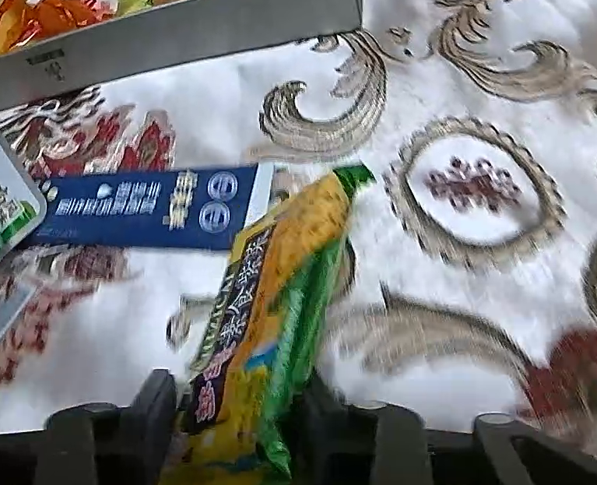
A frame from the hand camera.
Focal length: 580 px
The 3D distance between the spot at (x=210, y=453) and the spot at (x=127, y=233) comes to 12.9 cm.
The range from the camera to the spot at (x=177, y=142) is 25.4 cm.
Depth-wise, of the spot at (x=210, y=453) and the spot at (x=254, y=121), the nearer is the spot at (x=210, y=453).
